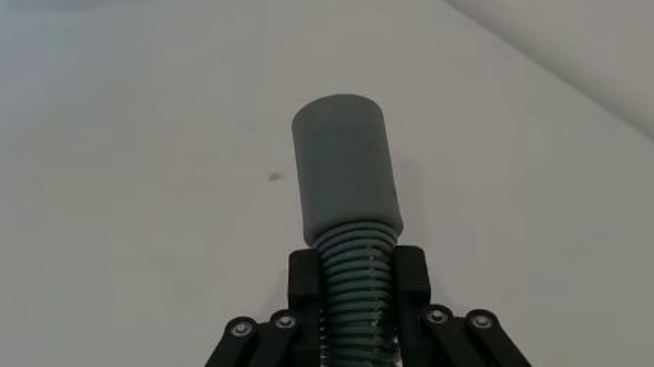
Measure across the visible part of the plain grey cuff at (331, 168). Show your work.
Real size: about 2.8 cm
Edges: (297, 173), (391, 161)
Size in pixels = sqrt((391 - 297)^2 + (173 - 161)^2) = 95 px
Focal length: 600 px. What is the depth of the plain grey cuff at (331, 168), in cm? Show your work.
Distance from the camera = focal length * real size / size in pixels = 600 * 2.8 / 95 = 17.7 cm
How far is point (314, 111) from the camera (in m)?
0.178
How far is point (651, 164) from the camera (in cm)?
26.5
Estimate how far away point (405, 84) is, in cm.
28.3
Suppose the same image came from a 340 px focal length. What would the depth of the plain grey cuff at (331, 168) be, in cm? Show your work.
Distance from the camera = focal length * real size / size in pixels = 340 * 2.8 / 95 = 10.0 cm
